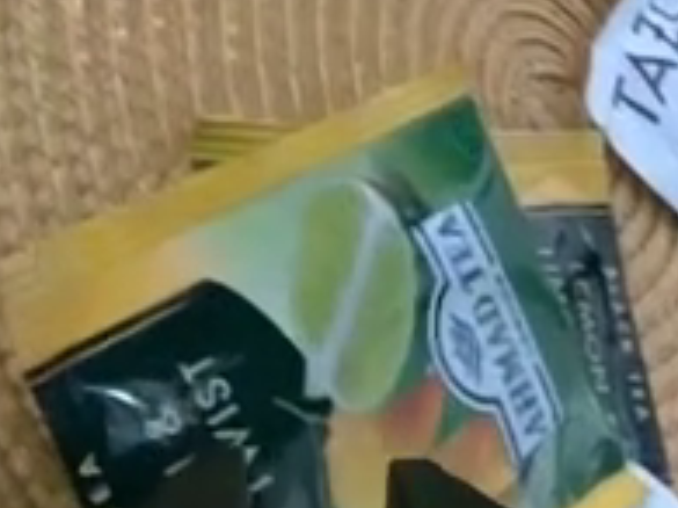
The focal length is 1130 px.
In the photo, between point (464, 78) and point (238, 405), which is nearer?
point (238, 405)

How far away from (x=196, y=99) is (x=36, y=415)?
0.04 m

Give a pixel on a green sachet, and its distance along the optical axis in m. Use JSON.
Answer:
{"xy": [345, 280], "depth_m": 0.123}

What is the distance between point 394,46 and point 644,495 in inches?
2.76

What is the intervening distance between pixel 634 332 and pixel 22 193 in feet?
0.30

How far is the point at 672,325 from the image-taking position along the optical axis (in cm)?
18.9

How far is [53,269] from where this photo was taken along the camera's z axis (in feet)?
0.37

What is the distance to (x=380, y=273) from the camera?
0.413 ft

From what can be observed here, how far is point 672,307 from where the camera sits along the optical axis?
19.0cm

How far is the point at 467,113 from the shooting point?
0.463ft

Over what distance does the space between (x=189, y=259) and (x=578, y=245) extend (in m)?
0.07

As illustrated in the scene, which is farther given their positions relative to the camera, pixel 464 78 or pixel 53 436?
pixel 464 78

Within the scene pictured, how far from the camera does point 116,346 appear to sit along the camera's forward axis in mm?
108

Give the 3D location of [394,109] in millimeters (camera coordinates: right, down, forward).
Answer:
(6, -17, 134)

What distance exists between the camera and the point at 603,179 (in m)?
0.17

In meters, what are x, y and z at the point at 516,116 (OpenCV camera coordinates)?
(0.026, -0.021, 0.176)

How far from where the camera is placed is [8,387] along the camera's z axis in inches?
4.43

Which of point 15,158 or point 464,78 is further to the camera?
point 464,78
